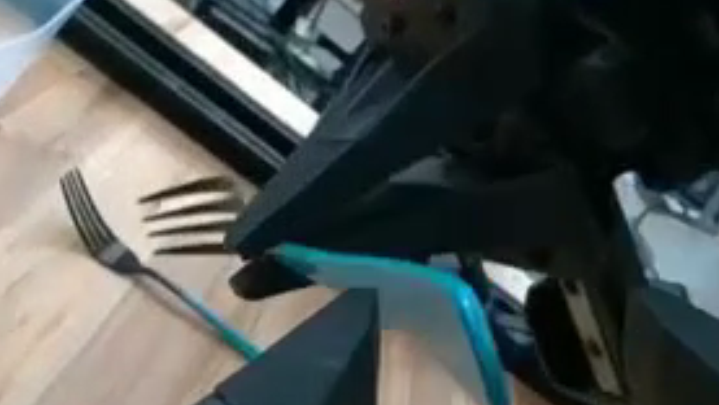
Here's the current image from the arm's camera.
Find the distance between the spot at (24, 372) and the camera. 33.5 cm
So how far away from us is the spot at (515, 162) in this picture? 20.0 cm
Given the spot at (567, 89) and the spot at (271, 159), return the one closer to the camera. The spot at (567, 89)
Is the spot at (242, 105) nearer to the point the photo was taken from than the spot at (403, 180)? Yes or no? No
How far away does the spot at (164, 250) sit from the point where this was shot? 44.9 cm
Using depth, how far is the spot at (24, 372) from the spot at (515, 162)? 22.5 cm
